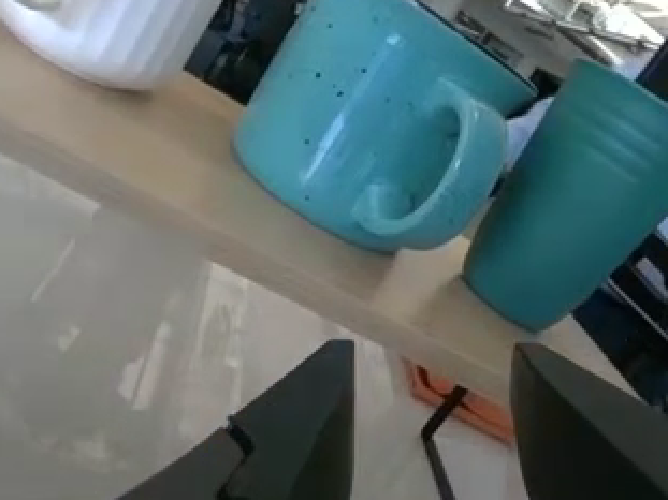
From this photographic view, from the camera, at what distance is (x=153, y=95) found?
0.339 meters

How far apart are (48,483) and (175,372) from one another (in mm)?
129

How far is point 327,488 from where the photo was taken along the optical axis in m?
0.079

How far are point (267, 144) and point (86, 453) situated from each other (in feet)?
0.542

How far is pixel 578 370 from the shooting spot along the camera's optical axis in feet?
0.301

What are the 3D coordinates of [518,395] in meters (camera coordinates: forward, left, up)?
(0.100, -0.027, -0.021)

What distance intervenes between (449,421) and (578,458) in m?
0.520

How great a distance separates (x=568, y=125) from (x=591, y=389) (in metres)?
0.252

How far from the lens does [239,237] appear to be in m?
0.256

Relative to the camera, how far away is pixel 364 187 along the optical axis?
0.291m

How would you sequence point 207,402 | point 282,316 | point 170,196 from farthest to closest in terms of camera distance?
point 282,316, point 207,402, point 170,196

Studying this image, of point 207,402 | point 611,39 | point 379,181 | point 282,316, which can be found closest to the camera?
point 379,181

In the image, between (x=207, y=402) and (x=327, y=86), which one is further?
(x=207, y=402)

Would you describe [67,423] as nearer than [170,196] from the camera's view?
No

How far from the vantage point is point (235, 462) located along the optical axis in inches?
2.65

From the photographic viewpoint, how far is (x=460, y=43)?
26.8 cm

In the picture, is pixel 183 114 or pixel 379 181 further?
pixel 183 114

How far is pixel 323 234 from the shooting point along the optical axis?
307 millimetres

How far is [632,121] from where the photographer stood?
297 millimetres

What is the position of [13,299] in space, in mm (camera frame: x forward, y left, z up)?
(402, 181, -28)

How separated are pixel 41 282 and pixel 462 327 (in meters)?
0.264

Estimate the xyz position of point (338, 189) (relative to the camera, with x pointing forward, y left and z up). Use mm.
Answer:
(292, -2, 25)

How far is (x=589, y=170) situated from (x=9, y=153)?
0.765ft
